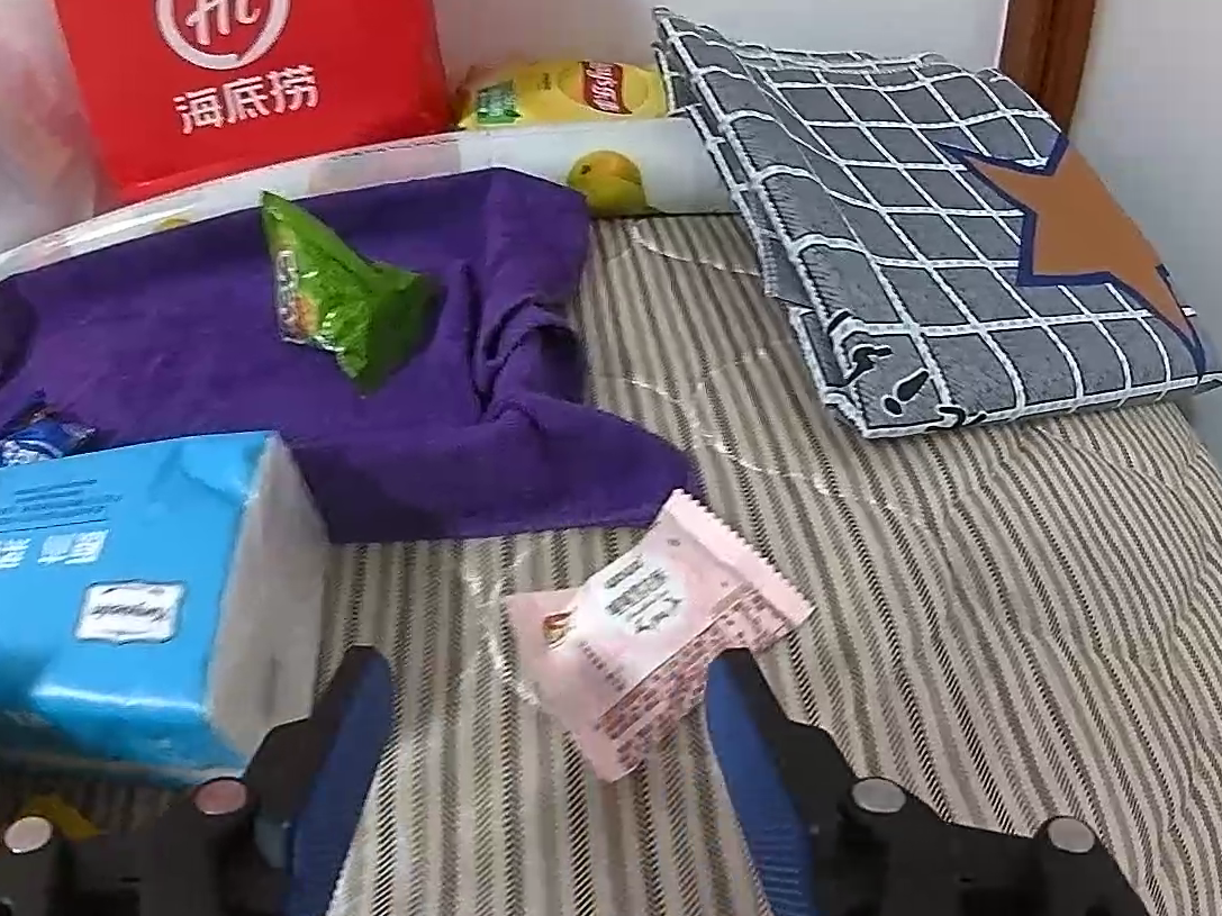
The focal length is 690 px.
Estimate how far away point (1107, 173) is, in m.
0.365
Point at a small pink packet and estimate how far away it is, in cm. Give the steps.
Position in the image: (651, 628)
Edges: (543, 708), (740, 537)
Size in the image = sqrt((740 - 543)**2 + (708 - 537)**2) = 261 px
Real size ~ 7.4 cm
Distance from the camera = focal length * real size / size in the image = 690 * 7.4 / 261 = 19.6 cm
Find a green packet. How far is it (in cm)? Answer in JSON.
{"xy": [336, 297], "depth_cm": 25.8}
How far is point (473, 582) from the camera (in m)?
0.208
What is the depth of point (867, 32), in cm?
41.1
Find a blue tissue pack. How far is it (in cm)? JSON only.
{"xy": [89, 595], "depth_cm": 13.5}
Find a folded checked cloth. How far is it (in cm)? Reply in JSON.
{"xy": [932, 212], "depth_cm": 29.1}
